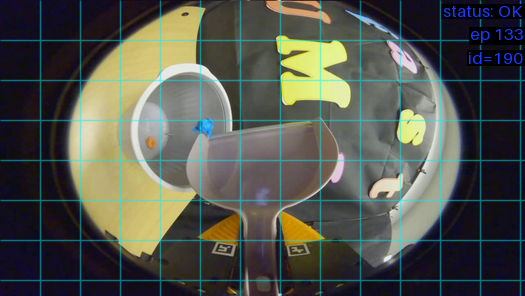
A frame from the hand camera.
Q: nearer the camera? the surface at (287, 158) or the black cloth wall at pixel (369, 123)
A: The surface at (287, 158).
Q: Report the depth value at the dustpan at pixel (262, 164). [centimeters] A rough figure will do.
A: Approx. 17 centimeters.
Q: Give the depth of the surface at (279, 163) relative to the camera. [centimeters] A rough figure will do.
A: Approx. 17 centimeters.
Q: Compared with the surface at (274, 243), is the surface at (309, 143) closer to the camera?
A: No.
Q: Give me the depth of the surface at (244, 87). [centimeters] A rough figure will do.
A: Approx. 47 centimeters.
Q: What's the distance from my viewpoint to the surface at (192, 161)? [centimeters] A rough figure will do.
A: Approx. 16 centimeters.
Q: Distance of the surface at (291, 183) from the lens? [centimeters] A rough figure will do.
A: Approx. 15 centimeters.
